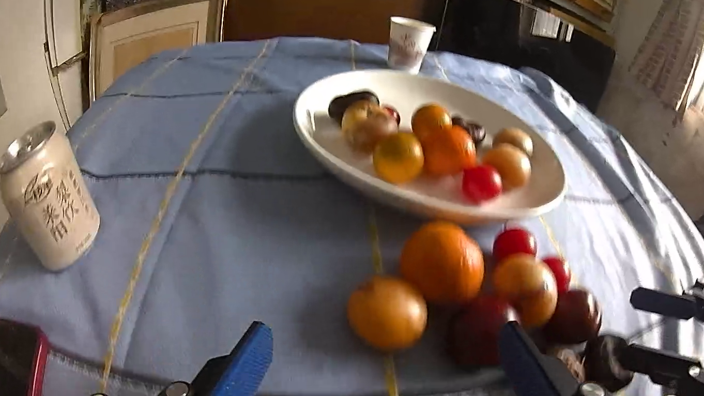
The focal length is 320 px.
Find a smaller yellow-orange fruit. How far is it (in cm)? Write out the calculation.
Location: (386, 312)
Opposite edges: (359, 288), (417, 340)
Size in the image = sqrt((417 - 359)**2 + (340 - 288)**2) = 78 px
Physical size ~ 3.9 cm
Depth = focal length * physical size / size in the image = 320 * 3.9 / 78 = 16.0 cm
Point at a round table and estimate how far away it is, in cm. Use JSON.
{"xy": [264, 222], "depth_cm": 20.2}
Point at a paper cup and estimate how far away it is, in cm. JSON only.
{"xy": [411, 43], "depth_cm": 41.7}
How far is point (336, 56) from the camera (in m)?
0.462
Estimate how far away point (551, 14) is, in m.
0.981
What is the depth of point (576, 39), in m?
1.060
